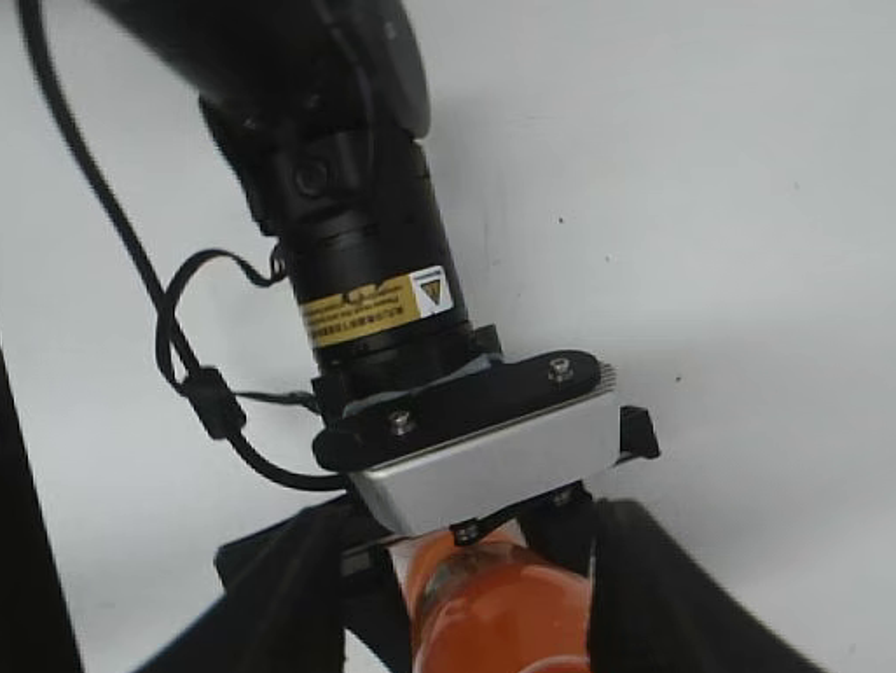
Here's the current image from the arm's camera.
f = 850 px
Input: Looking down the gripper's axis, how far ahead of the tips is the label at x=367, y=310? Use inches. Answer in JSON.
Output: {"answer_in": 5.8}
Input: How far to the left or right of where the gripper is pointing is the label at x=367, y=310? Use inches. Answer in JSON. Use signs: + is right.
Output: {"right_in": -1.2}
